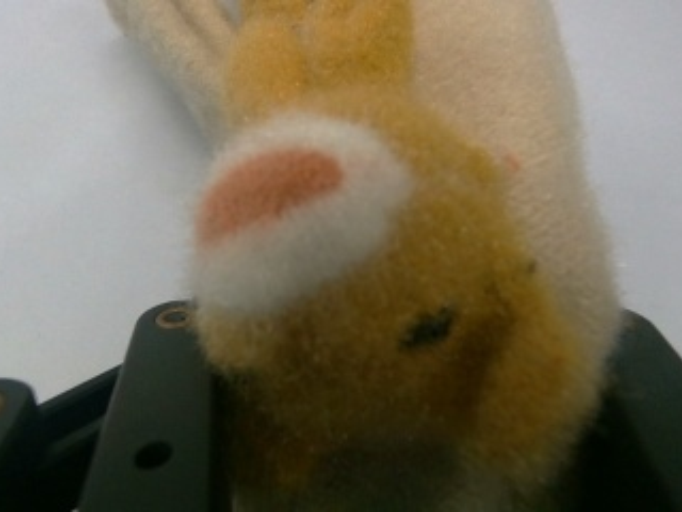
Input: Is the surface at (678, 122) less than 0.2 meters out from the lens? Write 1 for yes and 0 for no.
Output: 1
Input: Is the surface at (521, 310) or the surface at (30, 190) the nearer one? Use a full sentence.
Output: From the camera's viewpoint, the closer of the surface at (521, 310) and the surface at (30, 190) is the surface at (521, 310).
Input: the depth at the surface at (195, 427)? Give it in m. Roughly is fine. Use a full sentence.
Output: In this image, the depth of the surface at (195, 427) is roughly 0.06 meters.
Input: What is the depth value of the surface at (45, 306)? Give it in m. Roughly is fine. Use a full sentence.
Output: The surface at (45, 306) sits 0.11 meters from the camera.
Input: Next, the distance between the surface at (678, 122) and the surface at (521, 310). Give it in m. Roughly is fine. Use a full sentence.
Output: A straight line from the surface at (678, 122) to the surface at (521, 310) would be 0.10 meters long.
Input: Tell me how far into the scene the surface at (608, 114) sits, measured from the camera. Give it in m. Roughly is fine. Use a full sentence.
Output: The surface at (608, 114) lies at roughly 0.13 meters from the camera.
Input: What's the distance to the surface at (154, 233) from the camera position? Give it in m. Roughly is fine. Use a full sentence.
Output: From where the picture was taken, the surface at (154, 233) is about 0.11 meters away.
